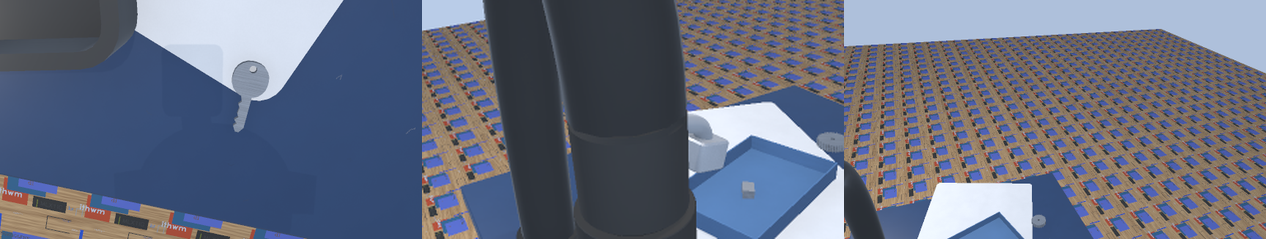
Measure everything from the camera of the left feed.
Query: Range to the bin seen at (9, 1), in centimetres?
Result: 23.2
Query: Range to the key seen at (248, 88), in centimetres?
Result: 24.6
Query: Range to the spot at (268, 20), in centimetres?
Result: 23.9
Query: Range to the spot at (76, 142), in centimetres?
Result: 26.0
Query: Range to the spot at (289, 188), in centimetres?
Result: 26.9
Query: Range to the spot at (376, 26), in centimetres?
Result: 24.1
